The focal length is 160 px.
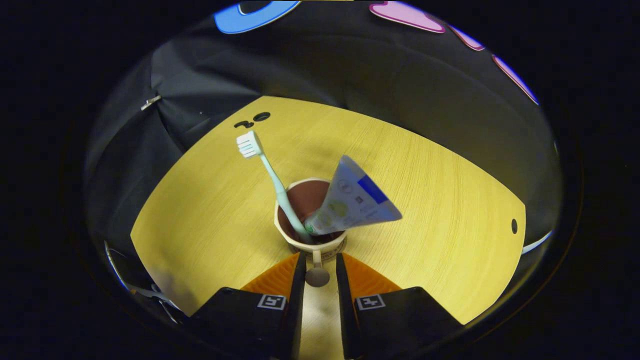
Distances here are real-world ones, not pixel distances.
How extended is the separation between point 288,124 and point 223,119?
0.376 m

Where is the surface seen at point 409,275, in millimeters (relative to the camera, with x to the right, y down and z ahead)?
(140, 162, 184)

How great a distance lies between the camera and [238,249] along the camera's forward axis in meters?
0.243

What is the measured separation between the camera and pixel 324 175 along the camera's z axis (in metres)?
0.298

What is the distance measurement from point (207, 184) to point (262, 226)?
238 millimetres

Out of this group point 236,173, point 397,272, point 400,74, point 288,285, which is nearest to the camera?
point 288,285

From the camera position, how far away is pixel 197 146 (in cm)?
48.0

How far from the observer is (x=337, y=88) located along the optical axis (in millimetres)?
355

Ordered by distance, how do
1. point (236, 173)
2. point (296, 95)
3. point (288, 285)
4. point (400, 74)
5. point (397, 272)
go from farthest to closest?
point (296, 95)
point (236, 173)
point (400, 74)
point (397, 272)
point (288, 285)

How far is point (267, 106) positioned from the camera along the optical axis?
19.56 inches

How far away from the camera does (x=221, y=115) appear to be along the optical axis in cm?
51.4

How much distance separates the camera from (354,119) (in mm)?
391

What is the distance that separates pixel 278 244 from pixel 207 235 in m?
0.184

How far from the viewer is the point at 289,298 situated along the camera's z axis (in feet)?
0.227

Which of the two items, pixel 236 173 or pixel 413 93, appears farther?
pixel 236 173

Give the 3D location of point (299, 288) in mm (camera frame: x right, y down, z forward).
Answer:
(-14, 76, 82)

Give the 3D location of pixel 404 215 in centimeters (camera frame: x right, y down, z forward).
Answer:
(14.4, 6.2, 24.3)

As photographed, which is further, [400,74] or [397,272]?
[400,74]

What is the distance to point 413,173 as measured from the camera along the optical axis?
28.9 centimetres

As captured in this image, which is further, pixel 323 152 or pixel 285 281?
pixel 323 152

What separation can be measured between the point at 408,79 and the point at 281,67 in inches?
13.17

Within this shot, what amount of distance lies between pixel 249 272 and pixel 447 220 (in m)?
0.375

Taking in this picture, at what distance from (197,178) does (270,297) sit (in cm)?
47.8
